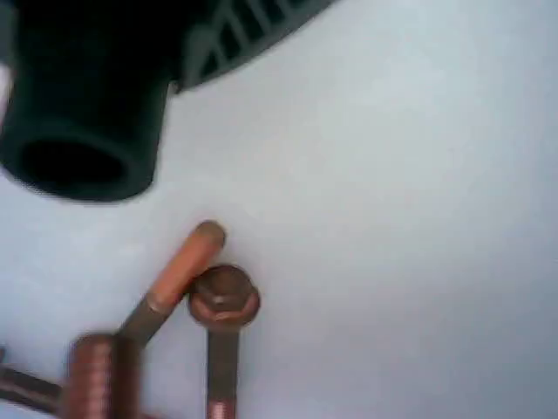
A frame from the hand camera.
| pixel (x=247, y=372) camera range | 18.3cm |
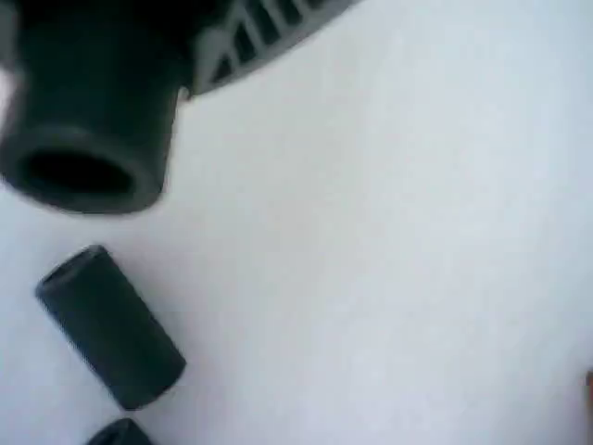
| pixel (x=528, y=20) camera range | 23.5cm |
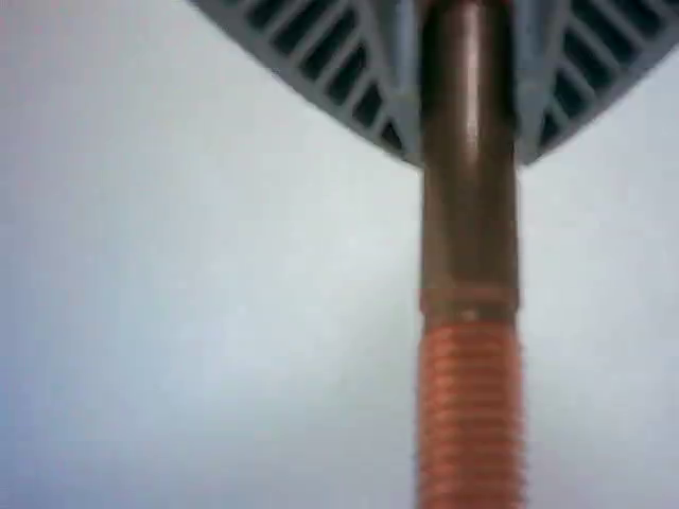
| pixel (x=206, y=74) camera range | 15.7cm |
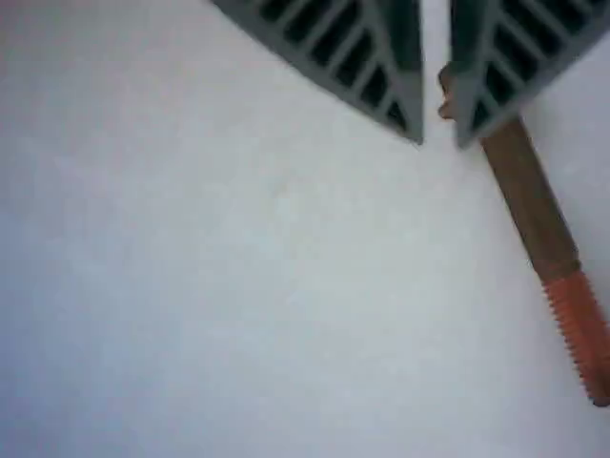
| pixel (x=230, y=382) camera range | 22.1cm |
